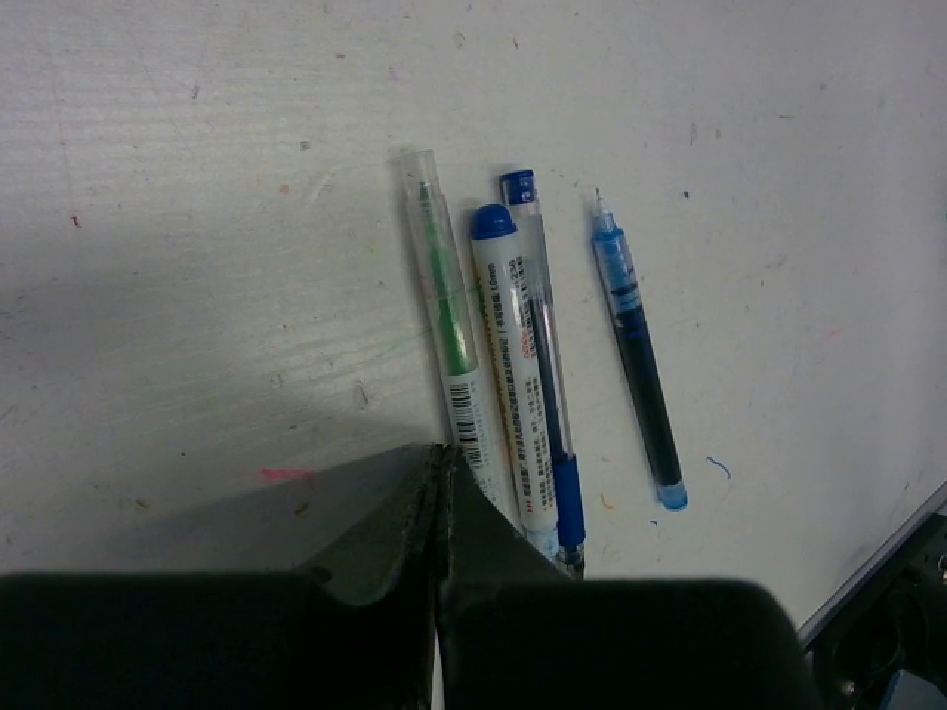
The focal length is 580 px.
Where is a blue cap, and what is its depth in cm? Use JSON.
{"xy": [491, 221], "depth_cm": 14.0}
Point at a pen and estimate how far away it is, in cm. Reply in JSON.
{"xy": [616, 269], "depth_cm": 17.2}
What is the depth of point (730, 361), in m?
0.232
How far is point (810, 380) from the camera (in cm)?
28.0
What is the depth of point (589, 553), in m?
0.198
